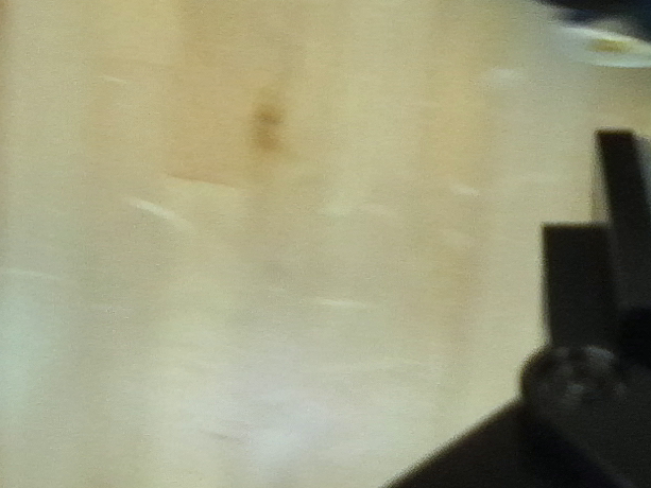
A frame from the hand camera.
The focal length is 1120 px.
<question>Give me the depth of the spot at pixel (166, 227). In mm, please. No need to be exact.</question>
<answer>About 416 mm from the camera.</answer>
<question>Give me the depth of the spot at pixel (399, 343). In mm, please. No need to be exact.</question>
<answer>About 422 mm from the camera.</answer>
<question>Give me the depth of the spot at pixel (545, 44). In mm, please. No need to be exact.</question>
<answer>About 374 mm from the camera.</answer>
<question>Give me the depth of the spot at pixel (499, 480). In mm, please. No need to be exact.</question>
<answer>About 102 mm from the camera.</answer>
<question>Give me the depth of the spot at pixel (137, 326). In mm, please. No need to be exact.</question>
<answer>About 432 mm from the camera.</answer>
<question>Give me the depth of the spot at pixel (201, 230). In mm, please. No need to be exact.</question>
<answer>About 415 mm from the camera.</answer>
